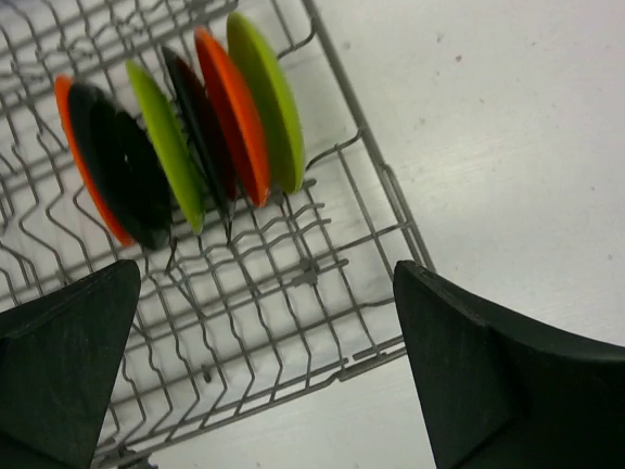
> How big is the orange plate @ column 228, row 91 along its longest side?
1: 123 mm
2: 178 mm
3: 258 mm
1
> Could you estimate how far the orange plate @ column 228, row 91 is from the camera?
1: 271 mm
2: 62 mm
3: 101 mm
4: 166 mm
1
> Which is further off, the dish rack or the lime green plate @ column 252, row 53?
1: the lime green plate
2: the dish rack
2
